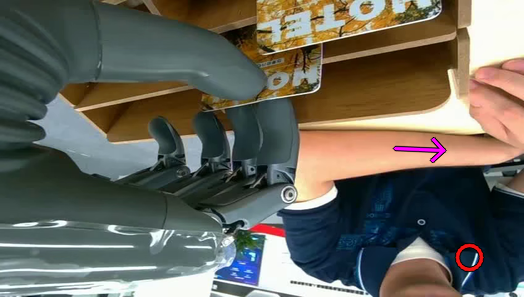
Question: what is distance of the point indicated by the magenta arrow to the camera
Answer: Roughly 47.5 cm

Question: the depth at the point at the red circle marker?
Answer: Roughly 52.7 cm

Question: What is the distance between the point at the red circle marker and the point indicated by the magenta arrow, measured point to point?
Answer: Roughly 22.9 cm

